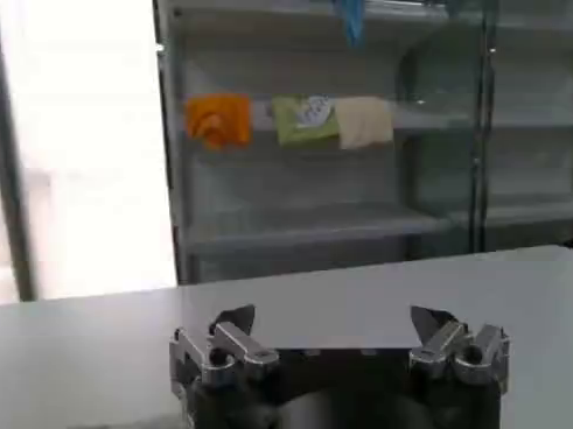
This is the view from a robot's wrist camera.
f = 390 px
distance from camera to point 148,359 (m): 0.4
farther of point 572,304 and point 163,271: point 163,271
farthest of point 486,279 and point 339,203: point 339,203
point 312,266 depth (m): 1.6
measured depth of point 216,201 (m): 1.5
